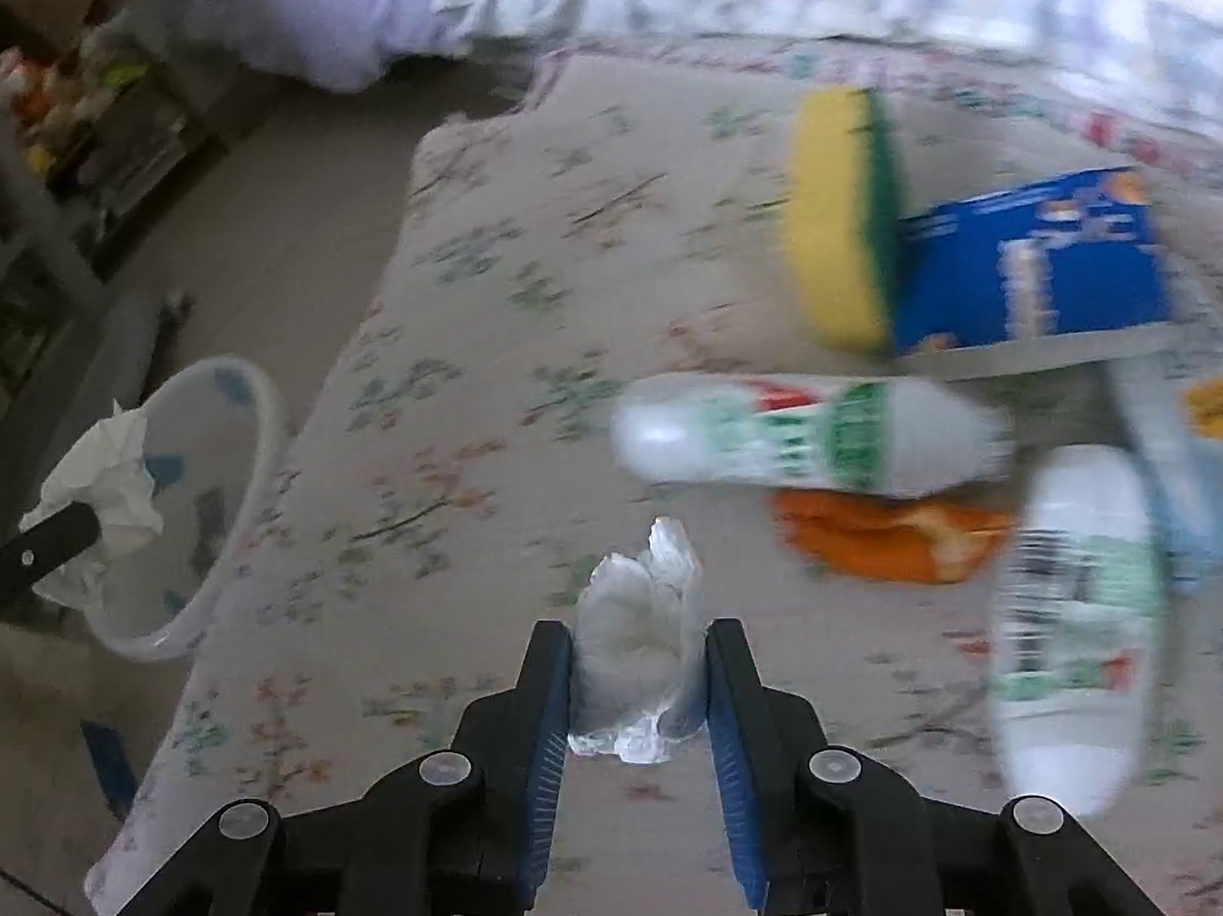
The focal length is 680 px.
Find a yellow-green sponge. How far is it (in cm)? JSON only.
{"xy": [839, 221], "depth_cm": 18.5}
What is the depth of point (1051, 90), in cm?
24.9
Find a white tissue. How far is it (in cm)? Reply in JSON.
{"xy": [637, 700], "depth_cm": 11.5}
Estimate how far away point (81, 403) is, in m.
0.796
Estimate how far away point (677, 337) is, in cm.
25.5
